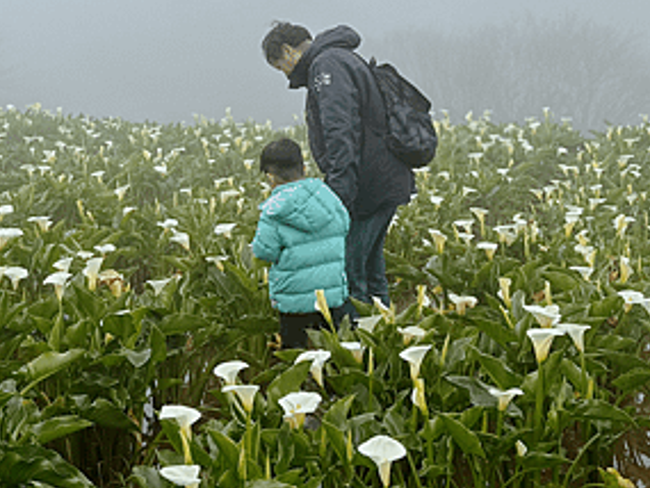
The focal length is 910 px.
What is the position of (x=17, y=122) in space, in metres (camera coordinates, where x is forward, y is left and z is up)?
(15.76, 5.54, 2.18)

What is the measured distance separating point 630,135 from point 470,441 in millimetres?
11298

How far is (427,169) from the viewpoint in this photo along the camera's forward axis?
10.3 m

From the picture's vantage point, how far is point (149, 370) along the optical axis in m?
4.09

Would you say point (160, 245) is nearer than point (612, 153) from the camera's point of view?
Yes

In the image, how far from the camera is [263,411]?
11.2 feet

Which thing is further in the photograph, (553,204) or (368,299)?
(553,204)

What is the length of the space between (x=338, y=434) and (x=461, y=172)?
7524 millimetres

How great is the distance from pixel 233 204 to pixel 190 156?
412 centimetres

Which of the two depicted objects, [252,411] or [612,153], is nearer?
[252,411]

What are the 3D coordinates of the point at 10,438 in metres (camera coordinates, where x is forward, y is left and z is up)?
(3.08, 1.07, -0.66)

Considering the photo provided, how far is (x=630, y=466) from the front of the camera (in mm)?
4527

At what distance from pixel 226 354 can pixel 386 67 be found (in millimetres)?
2104

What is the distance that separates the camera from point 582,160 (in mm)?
11984

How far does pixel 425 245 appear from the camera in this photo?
6.83 meters

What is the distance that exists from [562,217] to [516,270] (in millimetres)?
2953

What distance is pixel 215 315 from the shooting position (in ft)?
17.3

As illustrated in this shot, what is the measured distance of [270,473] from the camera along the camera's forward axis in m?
2.95

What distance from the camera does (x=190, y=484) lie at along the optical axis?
2.55 meters

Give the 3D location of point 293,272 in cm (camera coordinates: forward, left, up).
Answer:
(481, 17, -14)

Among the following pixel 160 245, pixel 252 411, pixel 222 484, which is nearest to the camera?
pixel 222 484

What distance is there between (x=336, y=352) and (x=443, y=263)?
7.00 ft

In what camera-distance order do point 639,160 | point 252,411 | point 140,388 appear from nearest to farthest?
point 252,411, point 140,388, point 639,160
